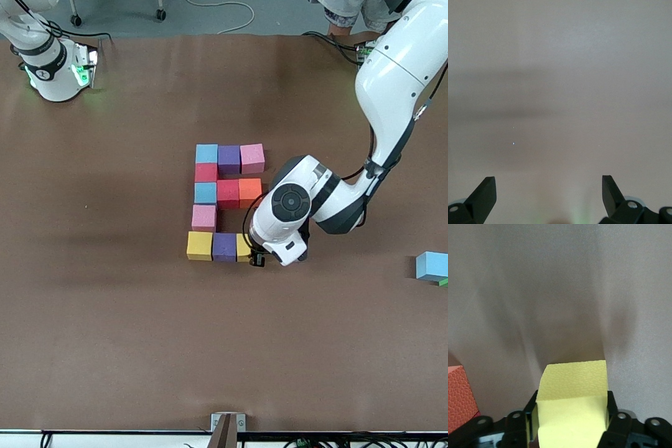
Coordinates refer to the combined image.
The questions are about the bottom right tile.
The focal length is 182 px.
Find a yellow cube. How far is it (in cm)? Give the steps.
Position in the image: (573, 406)
Edges: (537, 405), (607, 403)
Size in the image = sqrt((607 - 537)**2 + (405 - 403)**2) = 70 px
True size ~ 5.2 cm
Depth = focal length * true size / size in the image = 182 * 5.2 / 70 = 13.5 cm
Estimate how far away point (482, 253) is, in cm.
16.0
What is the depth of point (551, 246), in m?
0.153
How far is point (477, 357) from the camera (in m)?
0.192
